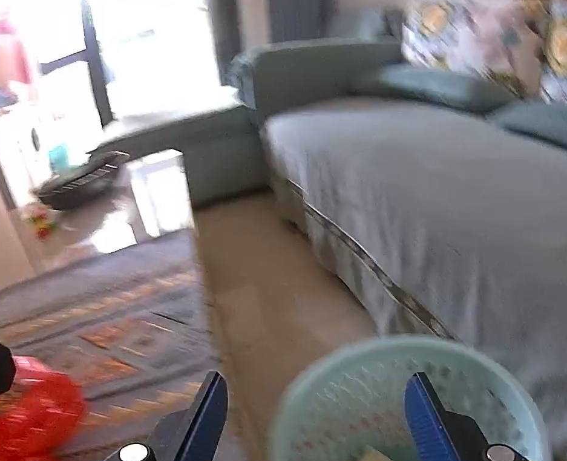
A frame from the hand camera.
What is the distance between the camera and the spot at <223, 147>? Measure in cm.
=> approx. 152.0 centimetres
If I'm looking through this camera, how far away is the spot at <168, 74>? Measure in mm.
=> approx. 2617 millimetres
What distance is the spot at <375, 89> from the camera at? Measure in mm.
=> approx. 1204 millimetres
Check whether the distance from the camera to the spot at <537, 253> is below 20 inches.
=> yes
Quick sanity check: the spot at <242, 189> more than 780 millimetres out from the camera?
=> yes
